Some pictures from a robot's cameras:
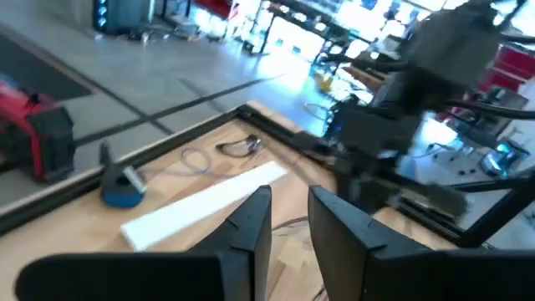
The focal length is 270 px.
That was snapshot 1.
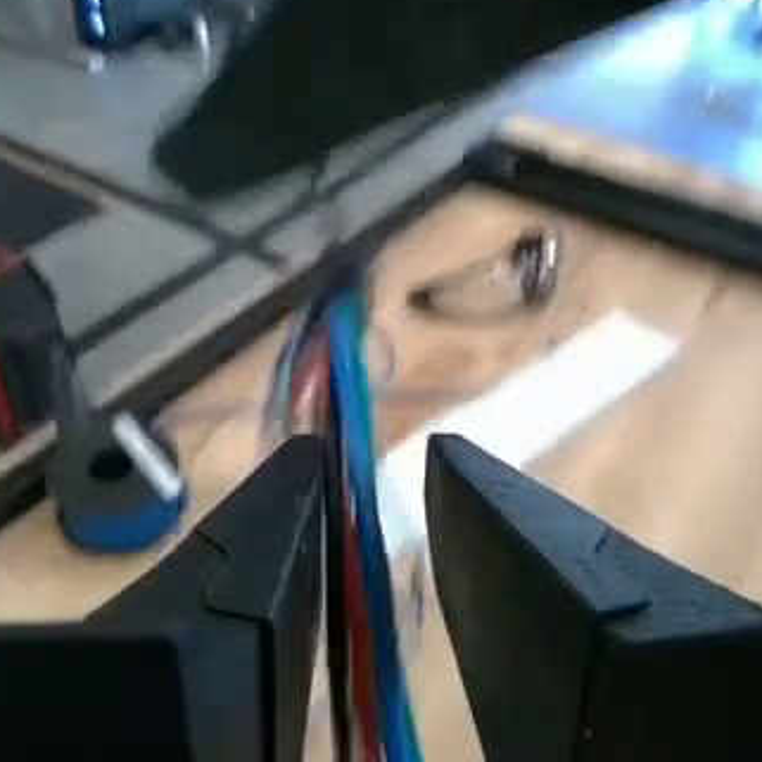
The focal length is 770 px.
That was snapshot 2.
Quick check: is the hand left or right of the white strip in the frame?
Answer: left
